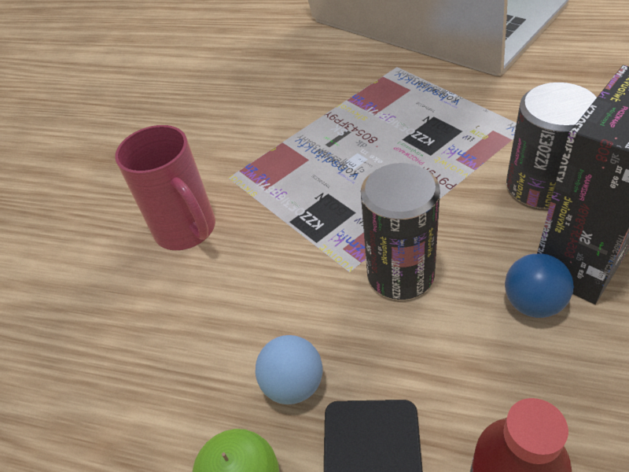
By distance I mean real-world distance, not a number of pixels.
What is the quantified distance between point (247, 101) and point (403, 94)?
0.699 ft

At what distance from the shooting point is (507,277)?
51.5 centimetres

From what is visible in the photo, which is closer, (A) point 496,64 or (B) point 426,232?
(B) point 426,232

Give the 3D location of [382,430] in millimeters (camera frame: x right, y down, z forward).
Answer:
(55, 156, 466)

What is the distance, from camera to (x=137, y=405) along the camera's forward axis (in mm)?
515

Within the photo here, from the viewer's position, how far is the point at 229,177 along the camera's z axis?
0.700 m

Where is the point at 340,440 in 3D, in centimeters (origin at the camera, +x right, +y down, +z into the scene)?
(2.0, 16.3, 46.5)

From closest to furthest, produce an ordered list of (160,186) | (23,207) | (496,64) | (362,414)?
(362,414)
(160,186)
(23,207)
(496,64)

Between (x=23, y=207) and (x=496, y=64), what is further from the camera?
(x=496, y=64)

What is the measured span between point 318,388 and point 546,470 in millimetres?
233

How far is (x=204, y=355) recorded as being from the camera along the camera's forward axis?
540 millimetres

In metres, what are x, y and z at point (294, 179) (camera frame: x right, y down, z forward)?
(-0.024, -0.066, 0.684)

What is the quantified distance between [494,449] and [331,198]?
379mm

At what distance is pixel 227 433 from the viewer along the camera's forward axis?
432 mm

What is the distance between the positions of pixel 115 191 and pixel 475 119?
0.450 meters

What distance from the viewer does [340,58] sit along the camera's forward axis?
84.3cm

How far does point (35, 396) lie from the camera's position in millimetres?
533

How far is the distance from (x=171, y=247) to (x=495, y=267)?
1.111 feet

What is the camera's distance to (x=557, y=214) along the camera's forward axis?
19.13 inches

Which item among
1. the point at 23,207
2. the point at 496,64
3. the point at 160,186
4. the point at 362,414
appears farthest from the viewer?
the point at 496,64

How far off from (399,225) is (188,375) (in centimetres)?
23.6

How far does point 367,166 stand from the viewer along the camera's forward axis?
26.94 inches
